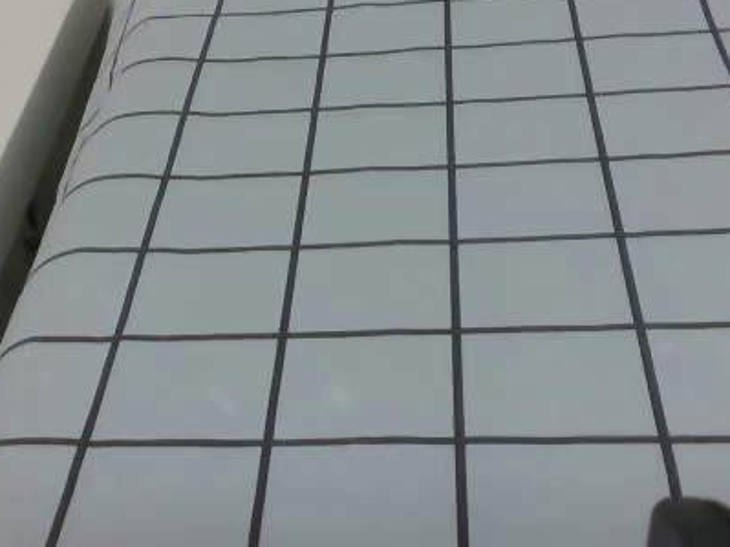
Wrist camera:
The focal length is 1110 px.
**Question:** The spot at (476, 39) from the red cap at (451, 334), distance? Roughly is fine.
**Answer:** No red cap in view, so I can't say.

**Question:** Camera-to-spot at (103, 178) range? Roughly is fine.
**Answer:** about 364 mm

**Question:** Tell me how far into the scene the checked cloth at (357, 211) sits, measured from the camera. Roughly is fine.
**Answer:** about 339 mm

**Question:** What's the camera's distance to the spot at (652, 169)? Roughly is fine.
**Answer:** about 345 mm

